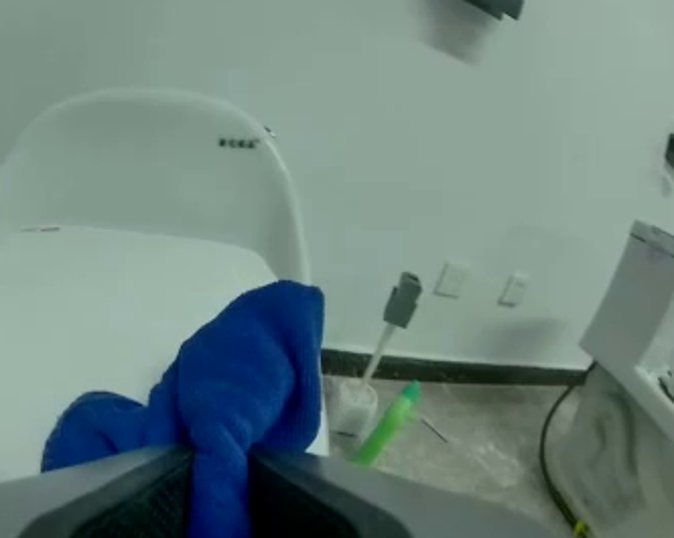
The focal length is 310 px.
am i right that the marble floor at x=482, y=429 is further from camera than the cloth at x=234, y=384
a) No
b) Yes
b) Yes
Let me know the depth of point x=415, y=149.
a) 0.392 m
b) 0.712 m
b) 0.712 m
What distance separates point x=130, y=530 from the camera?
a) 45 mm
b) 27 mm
a) 45 mm
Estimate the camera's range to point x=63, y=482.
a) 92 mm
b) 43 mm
b) 43 mm
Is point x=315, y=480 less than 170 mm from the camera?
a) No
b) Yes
b) Yes
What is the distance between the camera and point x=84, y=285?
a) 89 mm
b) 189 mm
b) 189 mm
